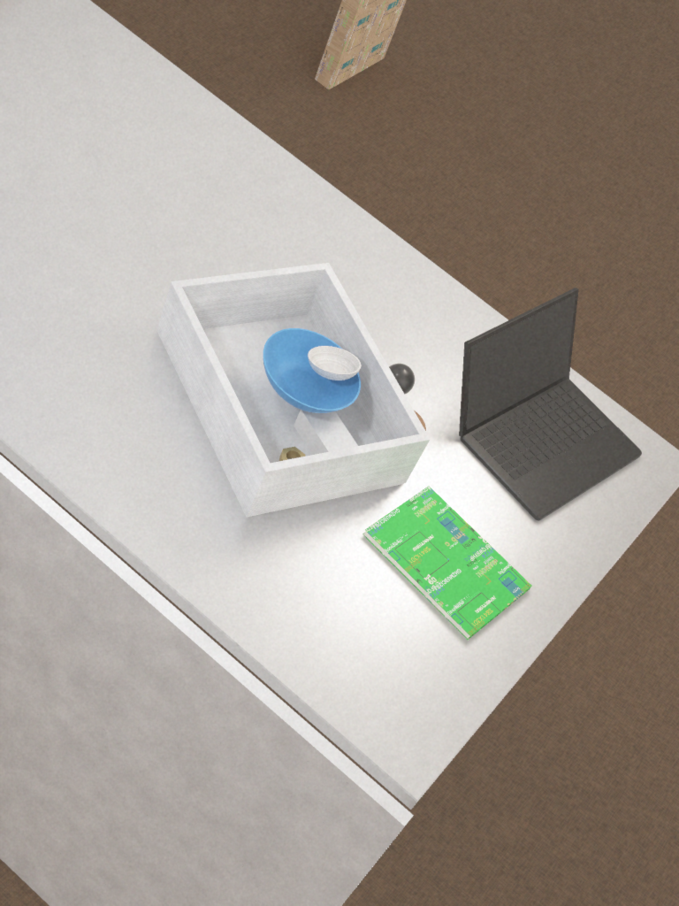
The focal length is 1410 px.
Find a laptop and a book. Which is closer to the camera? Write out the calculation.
Laptop: pixel (537, 410), depth ≈ 254.8 cm
Book: pixel (447, 561), depth ≈ 227.1 cm
Comparison: 227.1 < 254.8
Answer: book
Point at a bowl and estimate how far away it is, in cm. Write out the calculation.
Pixel: (333, 363)
Opposite edges: (309, 358), (360, 368)
Size in pixels = sqrt((360 - 309)^2 + (368 - 358)^2) = 52 px
Physical size ≈ 8.7 cm
Distance = focal length * physical size / size in pixels = 1410 * 8.7 / 52 = 235.9 cm
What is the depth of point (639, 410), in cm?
387.3
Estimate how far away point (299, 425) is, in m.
2.349
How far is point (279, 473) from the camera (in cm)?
215.6
